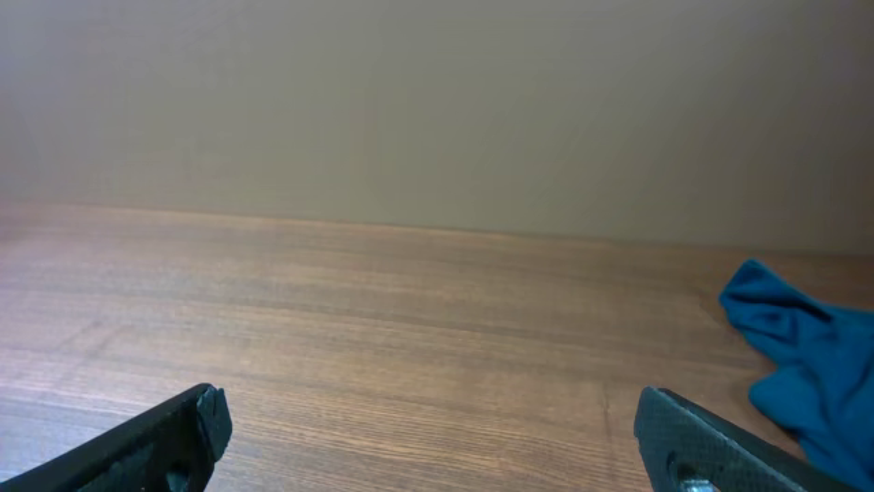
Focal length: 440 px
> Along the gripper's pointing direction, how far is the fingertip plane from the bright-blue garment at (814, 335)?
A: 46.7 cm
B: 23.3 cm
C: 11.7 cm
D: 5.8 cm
B: 23.3 cm
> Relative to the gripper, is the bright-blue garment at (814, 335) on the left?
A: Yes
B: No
B: No
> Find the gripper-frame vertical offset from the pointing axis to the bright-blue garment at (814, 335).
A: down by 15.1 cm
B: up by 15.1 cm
A: down by 15.1 cm
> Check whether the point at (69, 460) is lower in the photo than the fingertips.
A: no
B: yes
B: yes
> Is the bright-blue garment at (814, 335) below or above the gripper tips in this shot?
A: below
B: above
B: above
